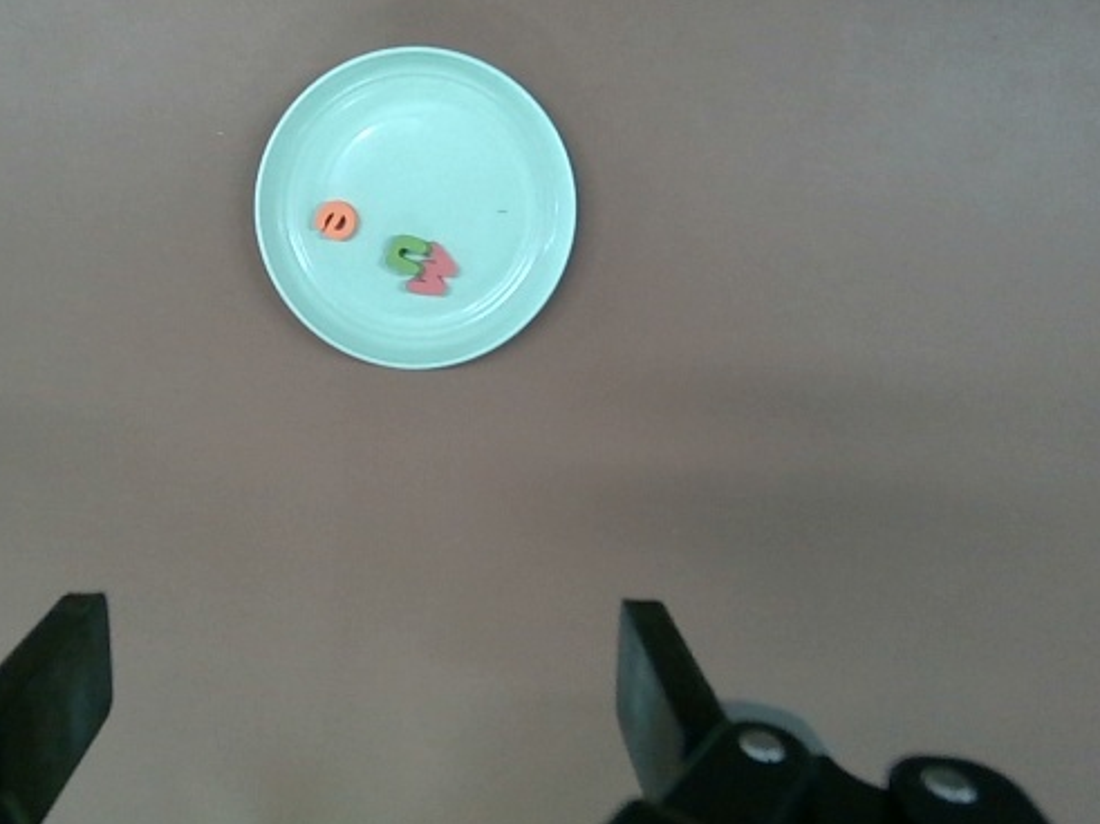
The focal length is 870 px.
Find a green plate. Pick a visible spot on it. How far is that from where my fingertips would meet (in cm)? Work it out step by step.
Where the fingertips would meet: at (372, 619), depth ~ 16.4 cm
Green plate: at (424, 124), depth ~ 54.6 cm
Ahead = object depth - fingertip depth = 54.6 - 16.4 = 38.2 cm
Right of the fingertips ~ 0.8 cm
Down from the fingertips ~ -17.3 cm
Total distance = sqrt(ahead**2 + right**2 + down**2) = sqrt(38.2**2 + 0.8**2 + (-17.3)**2) = 41.9 cm
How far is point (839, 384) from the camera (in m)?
0.573
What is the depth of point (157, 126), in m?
0.557
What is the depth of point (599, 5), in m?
0.537
